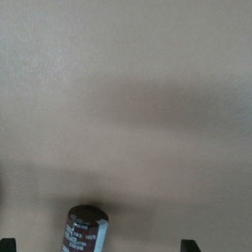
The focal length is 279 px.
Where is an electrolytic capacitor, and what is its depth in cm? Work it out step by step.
Location: (82, 242)
Opposite edges: (62, 239), (102, 247)
Size in the image = sqrt((102 - 62)^2 + (247 - 239)^2) = 41 px
Real size ≈ 2.9 cm
Distance from the camera = focal length * real size / size in the image = 279 * 2.9 / 41 = 19.7 cm
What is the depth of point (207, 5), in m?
0.176
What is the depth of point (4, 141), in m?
0.203
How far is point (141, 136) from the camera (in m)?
0.198
